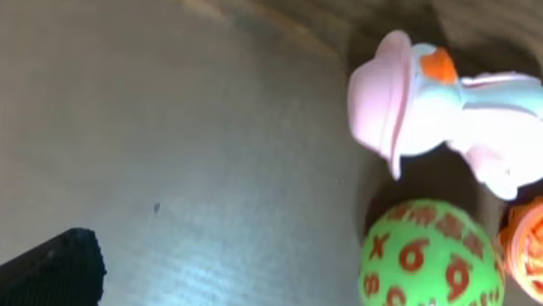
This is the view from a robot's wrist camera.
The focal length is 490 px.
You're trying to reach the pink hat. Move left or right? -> right
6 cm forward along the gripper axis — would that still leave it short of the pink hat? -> yep
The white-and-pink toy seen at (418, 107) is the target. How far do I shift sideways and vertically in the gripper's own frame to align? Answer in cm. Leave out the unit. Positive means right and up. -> (4.4, -3.1)
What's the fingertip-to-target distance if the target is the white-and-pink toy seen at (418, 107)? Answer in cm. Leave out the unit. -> 12.8
